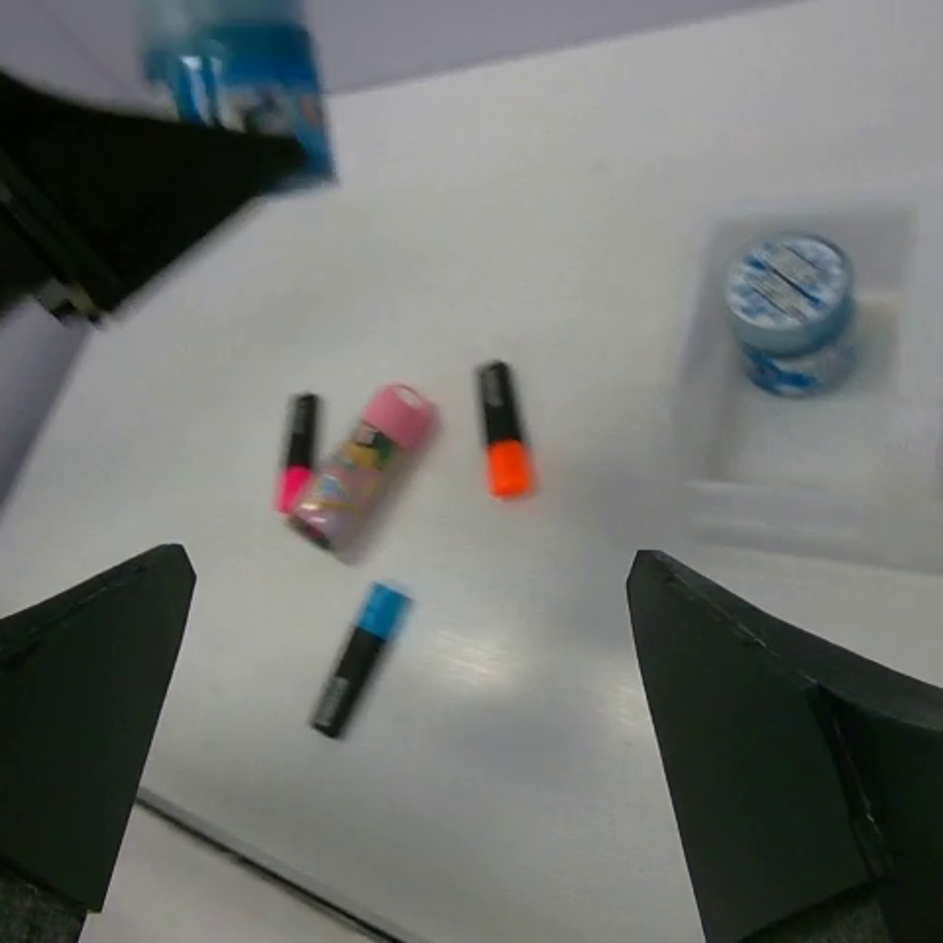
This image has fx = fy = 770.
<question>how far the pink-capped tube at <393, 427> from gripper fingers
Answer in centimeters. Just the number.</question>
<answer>40</answer>
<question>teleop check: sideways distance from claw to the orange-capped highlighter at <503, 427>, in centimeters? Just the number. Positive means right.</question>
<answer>5</answer>
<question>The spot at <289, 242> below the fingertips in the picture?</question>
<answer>no</answer>
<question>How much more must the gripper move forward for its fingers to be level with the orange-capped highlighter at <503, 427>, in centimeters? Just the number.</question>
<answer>28</answer>
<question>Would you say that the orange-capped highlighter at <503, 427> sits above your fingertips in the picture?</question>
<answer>yes</answer>
